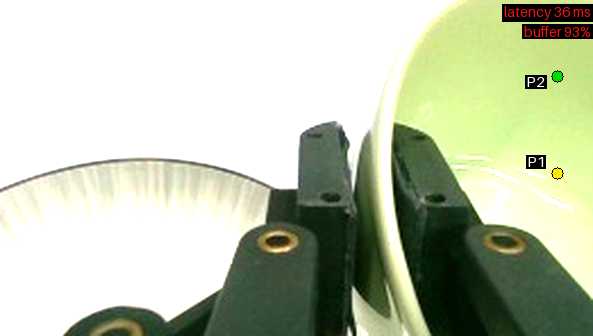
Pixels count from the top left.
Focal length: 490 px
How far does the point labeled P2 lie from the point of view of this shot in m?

0.123m.

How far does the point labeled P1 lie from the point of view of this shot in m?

0.141m.

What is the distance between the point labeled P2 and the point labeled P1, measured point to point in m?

0.032m.

